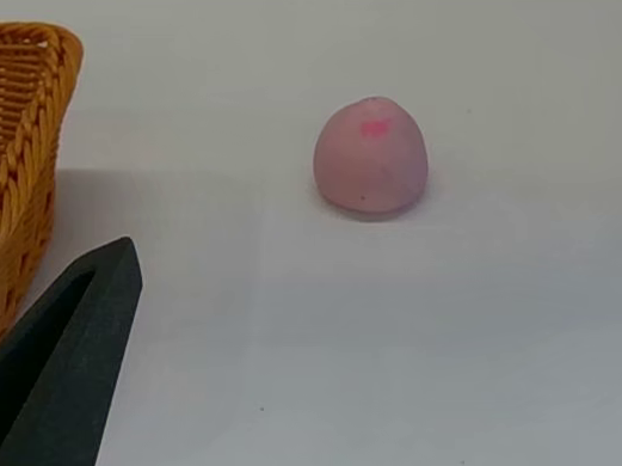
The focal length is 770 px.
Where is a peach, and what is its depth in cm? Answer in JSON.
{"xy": [371, 158], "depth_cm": 37.6}
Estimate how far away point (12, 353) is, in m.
0.094
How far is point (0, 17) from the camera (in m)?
0.580
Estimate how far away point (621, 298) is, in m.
0.353
